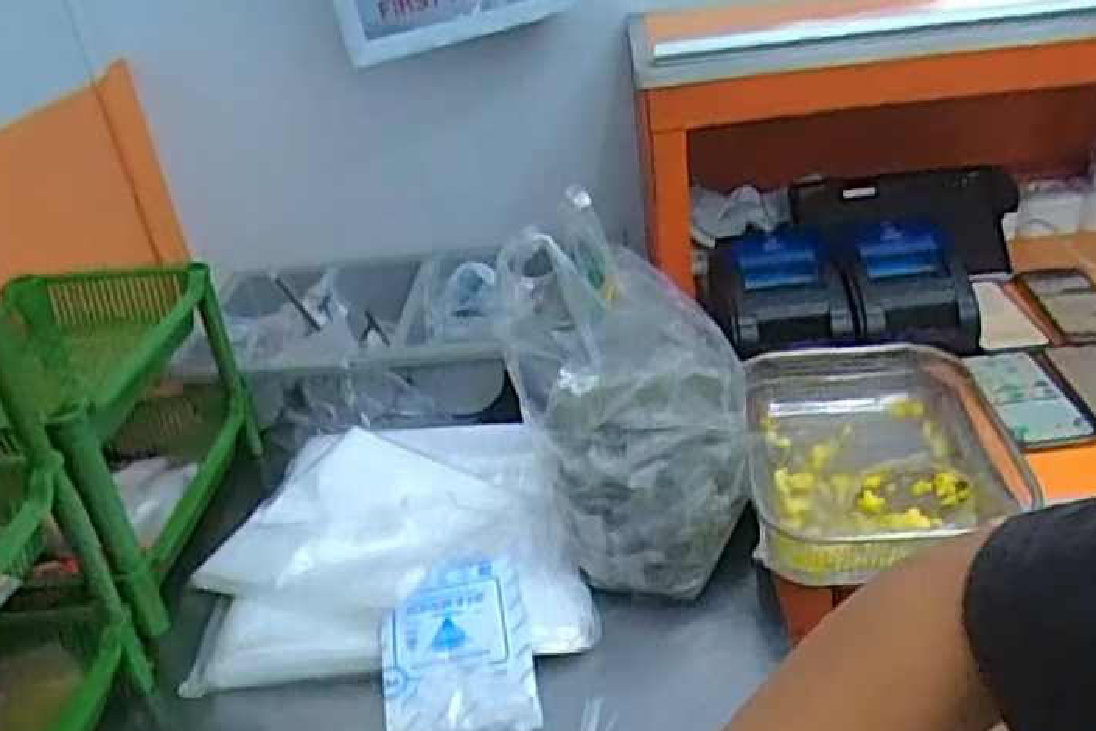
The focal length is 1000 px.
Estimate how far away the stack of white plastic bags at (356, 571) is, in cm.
86.1
